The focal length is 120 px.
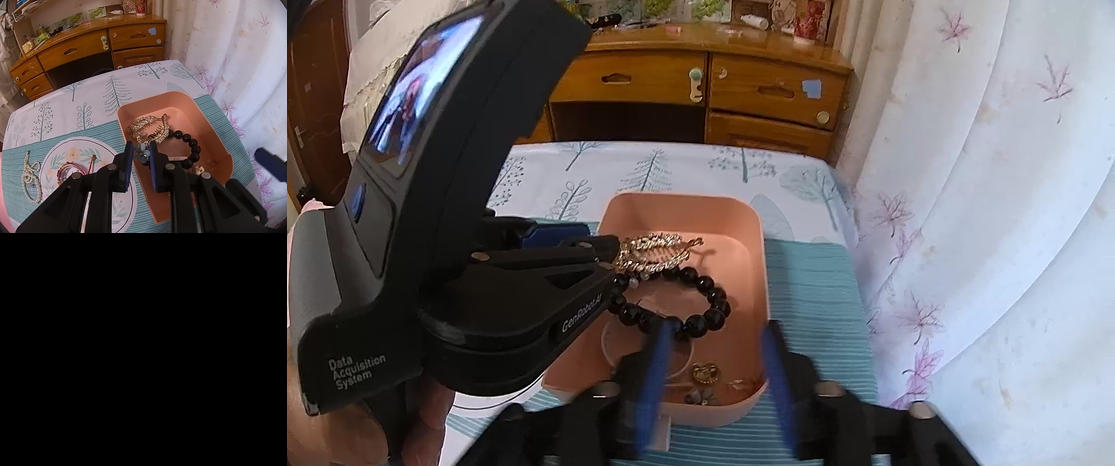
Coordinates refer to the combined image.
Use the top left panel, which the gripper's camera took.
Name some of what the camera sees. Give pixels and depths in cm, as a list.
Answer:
- blue flower clip [140,152]: 12.6 cm

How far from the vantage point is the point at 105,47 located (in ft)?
1.93

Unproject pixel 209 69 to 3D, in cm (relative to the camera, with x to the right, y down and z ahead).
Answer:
(31.7, -21.8, 46.5)

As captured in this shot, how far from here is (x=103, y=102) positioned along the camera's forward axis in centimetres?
25.1

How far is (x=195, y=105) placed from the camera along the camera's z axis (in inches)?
7.37

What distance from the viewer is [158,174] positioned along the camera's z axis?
7.6 cm

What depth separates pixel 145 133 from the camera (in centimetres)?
20.5

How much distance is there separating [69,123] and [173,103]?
0.735 feet

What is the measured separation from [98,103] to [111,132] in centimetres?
8.3

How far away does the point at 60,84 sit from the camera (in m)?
0.69

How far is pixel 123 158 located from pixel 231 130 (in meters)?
0.24

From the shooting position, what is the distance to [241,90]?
29.3 cm

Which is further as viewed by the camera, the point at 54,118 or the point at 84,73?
the point at 84,73

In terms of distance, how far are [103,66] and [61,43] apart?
0.33 metres

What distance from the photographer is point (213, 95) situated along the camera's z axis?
0.41 m

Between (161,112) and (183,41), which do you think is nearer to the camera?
(161,112)

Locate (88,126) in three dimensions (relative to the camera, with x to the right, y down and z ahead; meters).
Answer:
(-0.109, 0.021, 0.217)

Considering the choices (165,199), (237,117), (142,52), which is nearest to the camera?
(165,199)
